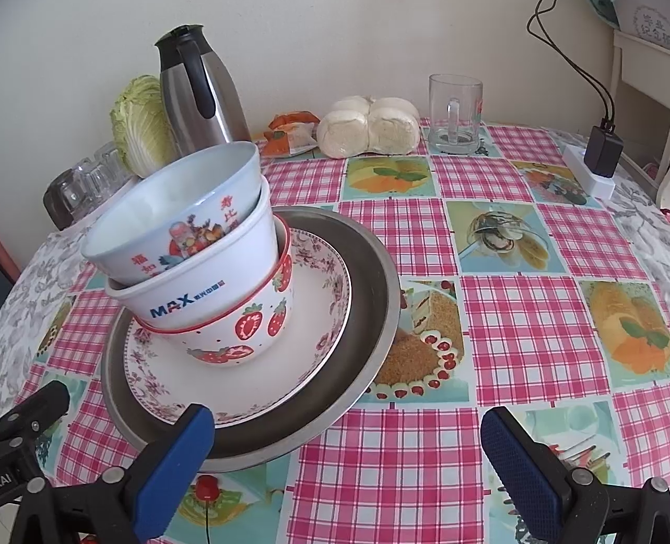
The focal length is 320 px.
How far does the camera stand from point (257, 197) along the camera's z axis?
15.6 centimetres

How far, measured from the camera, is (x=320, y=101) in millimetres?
597

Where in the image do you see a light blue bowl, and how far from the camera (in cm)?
(183, 216), 12.0 cm

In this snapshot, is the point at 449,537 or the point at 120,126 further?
the point at 120,126

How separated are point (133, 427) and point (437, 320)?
237mm

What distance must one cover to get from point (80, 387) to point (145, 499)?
31.3 centimetres

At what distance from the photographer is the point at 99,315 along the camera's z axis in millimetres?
323

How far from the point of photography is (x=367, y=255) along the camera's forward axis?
0.756ft

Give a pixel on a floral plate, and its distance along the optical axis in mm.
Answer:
[318,310], 227 mm

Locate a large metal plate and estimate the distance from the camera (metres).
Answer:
(371, 279), 0.215 metres

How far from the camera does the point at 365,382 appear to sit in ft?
0.51

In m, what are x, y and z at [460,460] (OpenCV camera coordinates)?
(0.081, 0.119, 0.168)

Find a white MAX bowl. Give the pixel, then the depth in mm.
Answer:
[214, 279], 143 mm

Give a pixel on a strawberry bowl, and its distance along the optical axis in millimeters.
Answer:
[256,326], 175 millimeters

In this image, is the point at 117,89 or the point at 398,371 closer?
the point at 398,371

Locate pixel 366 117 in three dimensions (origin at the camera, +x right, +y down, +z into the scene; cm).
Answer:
(4.4, -22.7, 42.8)

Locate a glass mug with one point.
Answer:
(454, 112)

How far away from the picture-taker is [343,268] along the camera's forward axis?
22.1cm

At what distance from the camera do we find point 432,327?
24.6 centimetres

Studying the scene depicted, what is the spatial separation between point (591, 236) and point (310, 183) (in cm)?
36.5

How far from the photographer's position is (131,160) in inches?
20.05

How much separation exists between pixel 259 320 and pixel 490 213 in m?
0.29

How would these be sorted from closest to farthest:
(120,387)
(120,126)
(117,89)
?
(120,387) → (120,126) → (117,89)
